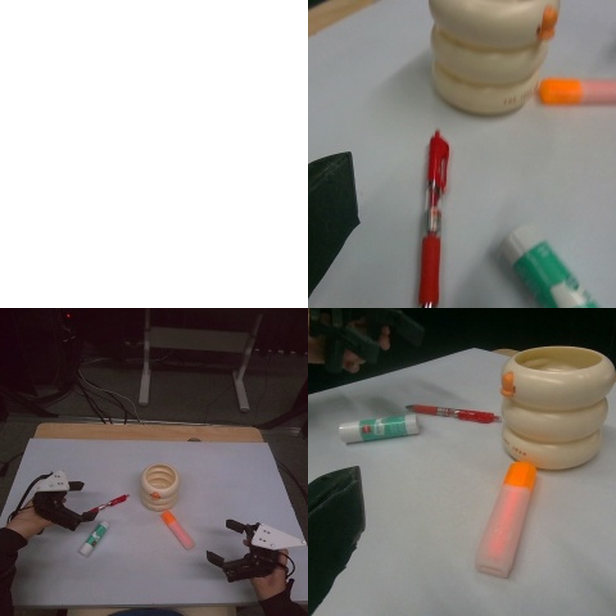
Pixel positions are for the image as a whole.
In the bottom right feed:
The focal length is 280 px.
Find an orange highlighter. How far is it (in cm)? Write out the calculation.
Pixel: (507, 515)
Edge pixels: (491, 513), (524, 522)
Size in the image = √((524 − 491)² + (522 − 513)²) = 34 px
Actual size ≈ 2.6 cm
Depth = focal length × actual size ÷ size in the image = 280 × 2.6 ÷ 34 = 21.4 cm
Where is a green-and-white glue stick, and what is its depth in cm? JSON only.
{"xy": [379, 428], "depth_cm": 34.5}
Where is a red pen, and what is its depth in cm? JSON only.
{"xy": [454, 412], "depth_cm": 38.7}
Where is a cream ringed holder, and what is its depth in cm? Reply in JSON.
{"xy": [556, 404], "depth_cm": 23.2}
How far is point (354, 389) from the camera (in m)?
0.523
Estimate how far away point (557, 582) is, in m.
0.185
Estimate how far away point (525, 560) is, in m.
0.200
